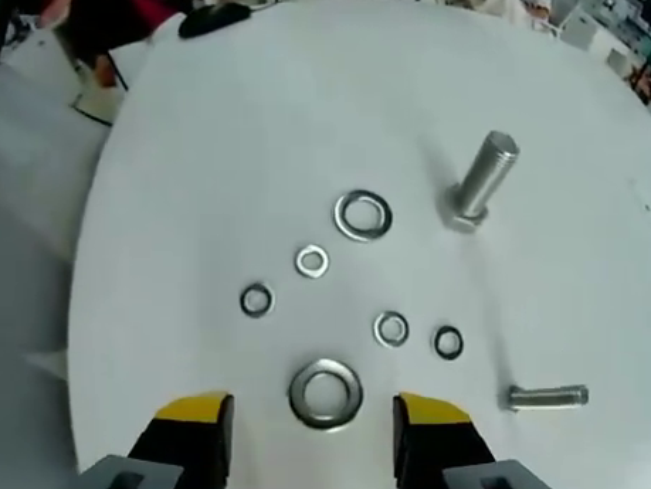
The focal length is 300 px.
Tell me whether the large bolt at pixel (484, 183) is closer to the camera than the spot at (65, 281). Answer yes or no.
Yes
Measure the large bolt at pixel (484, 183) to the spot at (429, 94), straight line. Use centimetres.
14.6 centimeters
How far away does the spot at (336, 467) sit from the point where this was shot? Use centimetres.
11.4 centimeters
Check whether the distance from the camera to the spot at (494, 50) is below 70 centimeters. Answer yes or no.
Yes
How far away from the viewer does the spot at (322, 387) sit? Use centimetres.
13.3 centimeters
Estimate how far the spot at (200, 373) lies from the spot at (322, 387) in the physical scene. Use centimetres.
6.3 centimeters
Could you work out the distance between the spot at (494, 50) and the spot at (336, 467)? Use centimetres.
49.9 centimeters
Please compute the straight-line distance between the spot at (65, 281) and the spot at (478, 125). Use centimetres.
35.7 centimeters
